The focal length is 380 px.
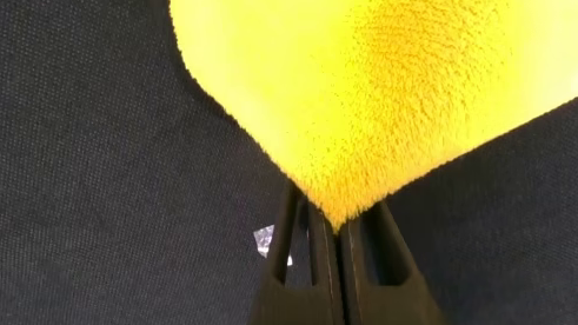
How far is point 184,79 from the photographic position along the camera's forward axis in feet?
0.569

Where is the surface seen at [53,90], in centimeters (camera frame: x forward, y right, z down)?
(17.3, -10.6, -3.3)

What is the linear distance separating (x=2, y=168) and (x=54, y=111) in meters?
0.041

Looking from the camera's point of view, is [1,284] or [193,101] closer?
[193,101]

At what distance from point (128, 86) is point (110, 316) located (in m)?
0.129

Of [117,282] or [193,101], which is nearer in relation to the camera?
[193,101]

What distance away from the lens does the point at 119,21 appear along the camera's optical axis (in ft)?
0.542

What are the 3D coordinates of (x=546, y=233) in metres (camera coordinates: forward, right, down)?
(0.206, 0.142, 0.039)

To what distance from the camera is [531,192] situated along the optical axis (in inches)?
7.79

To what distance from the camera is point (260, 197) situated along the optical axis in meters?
0.192

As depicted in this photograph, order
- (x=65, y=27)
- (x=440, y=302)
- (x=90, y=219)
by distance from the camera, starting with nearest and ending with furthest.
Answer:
(x=65, y=27) < (x=90, y=219) < (x=440, y=302)

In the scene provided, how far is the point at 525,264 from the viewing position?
0.693 ft

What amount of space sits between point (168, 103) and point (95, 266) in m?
0.098

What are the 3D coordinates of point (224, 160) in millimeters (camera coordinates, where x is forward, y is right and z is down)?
(186, -31, -1)

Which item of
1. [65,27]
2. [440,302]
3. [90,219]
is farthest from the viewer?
[440,302]

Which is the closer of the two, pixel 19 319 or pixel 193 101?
pixel 193 101

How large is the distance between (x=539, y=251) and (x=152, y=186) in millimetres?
213

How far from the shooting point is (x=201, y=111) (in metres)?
0.178

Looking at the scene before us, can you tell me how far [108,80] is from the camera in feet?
0.565

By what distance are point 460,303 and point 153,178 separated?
0.185 metres

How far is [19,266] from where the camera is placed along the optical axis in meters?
0.198

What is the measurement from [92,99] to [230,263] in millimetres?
105

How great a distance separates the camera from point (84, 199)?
18.8 cm
